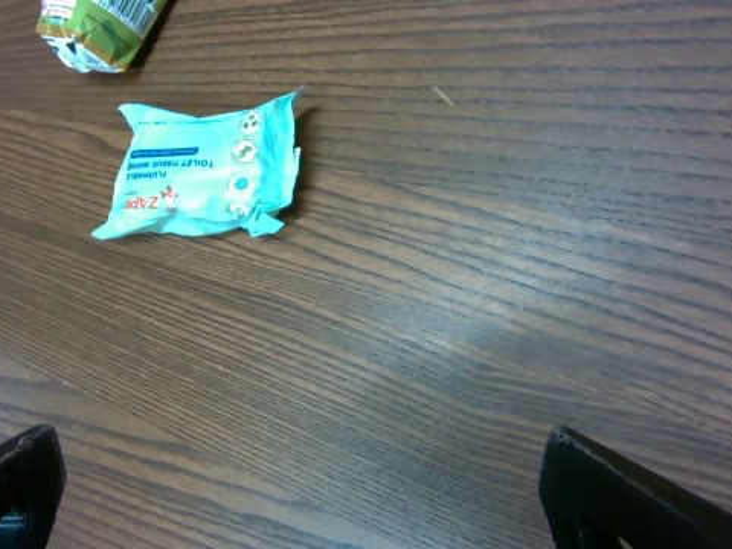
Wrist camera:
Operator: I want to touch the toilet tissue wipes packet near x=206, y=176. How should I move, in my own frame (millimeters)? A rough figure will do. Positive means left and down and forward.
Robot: +48, -11, +178
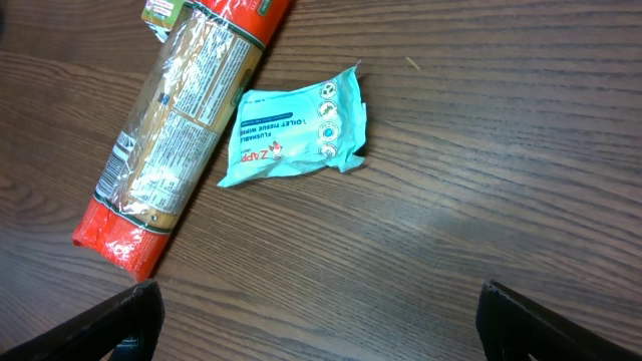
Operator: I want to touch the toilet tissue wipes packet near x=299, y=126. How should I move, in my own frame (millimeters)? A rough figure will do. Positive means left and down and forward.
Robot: +14, -9, +152
